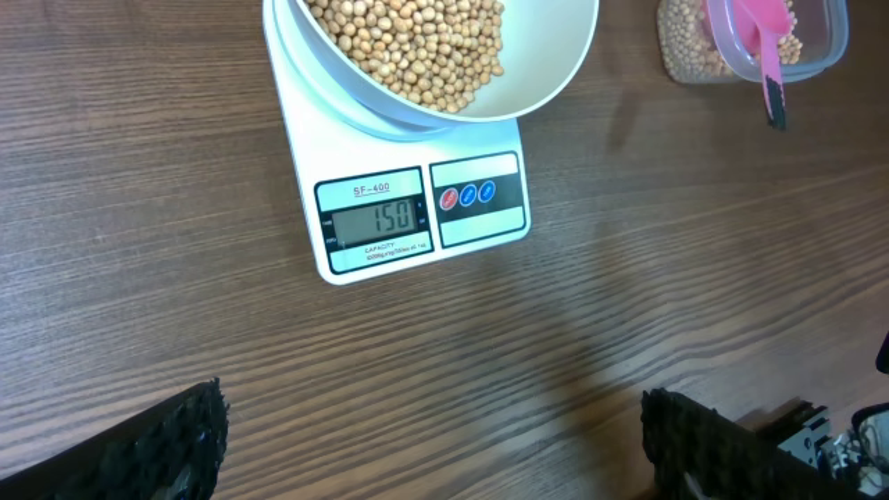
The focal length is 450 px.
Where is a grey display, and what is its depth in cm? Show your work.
Pixel: (381, 221)
Edge pixels: (334, 230), (415, 214)
Size in the image = sqrt((415 - 334)^2 + (230 - 214)^2) = 83 px
True size: about 5.1 cm
Distance = focal length * true size / size in the image = 450 * 5.1 / 83 = 27.7 cm
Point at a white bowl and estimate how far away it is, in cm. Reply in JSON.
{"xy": [547, 28], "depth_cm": 26.1}
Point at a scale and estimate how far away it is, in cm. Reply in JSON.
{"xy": [414, 189], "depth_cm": 28.3}
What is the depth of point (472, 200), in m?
0.30
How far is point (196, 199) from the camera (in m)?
0.25
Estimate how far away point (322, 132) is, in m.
0.26
